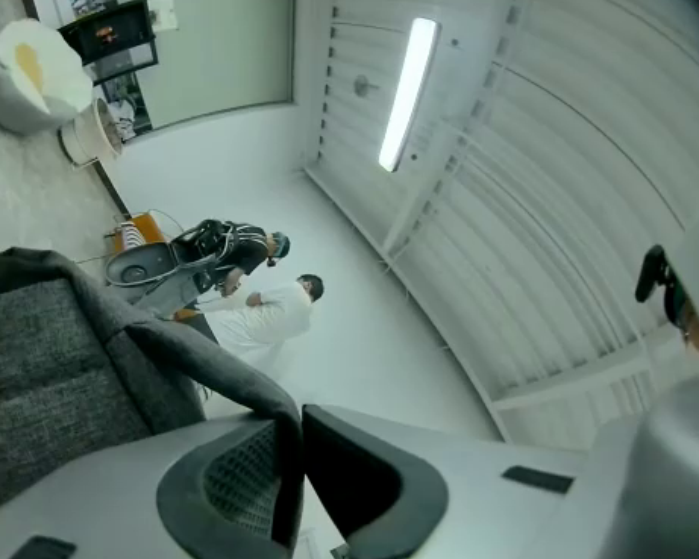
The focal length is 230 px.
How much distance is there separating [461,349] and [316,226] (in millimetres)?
2023

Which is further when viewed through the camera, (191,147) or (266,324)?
(191,147)

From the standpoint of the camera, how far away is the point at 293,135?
8.551 ft

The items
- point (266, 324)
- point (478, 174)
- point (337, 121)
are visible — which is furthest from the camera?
point (337, 121)

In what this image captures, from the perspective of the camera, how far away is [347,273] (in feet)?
7.85

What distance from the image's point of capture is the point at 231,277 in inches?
50.38

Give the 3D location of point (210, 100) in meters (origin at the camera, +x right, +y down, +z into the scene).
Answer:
(-1.364, -1.995, 1.830)

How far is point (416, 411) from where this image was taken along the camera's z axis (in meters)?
1.78

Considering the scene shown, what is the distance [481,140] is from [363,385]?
203.4 centimetres

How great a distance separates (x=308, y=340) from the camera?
1.87 metres

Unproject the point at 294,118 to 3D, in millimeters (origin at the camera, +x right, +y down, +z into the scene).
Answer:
(-568, -1974, 2448)

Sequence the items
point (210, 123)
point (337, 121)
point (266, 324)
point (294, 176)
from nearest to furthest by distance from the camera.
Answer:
1. point (266, 324)
2. point (210, 123)
3. point (337, 121)
4. point (294, 176)

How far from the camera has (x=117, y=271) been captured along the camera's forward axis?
0.88 meters

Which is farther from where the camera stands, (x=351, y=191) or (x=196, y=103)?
(x=351, y=191)

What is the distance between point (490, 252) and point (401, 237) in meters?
0.80

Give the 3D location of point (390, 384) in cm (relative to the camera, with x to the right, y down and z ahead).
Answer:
(37.2, 87.3, 185.0)

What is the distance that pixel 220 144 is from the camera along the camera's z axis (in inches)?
84.81

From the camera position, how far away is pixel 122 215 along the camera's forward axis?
1648mm

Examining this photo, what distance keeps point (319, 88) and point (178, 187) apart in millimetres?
2051

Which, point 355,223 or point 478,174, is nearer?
point 478,174

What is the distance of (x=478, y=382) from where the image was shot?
75.38 inches

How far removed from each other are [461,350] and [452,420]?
630mm

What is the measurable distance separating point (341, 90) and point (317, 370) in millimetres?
3091
